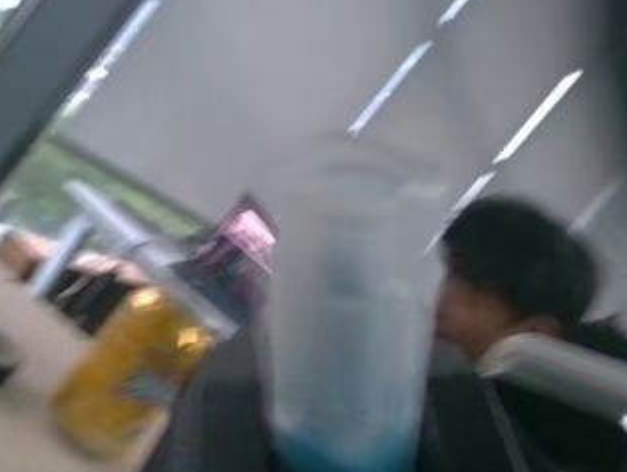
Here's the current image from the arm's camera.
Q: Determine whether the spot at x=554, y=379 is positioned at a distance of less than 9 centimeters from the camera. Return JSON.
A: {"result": false}
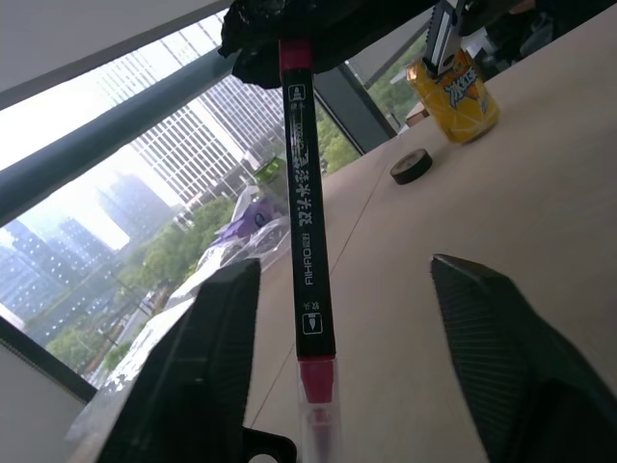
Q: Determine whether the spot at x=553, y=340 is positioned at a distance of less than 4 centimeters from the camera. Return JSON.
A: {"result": false}
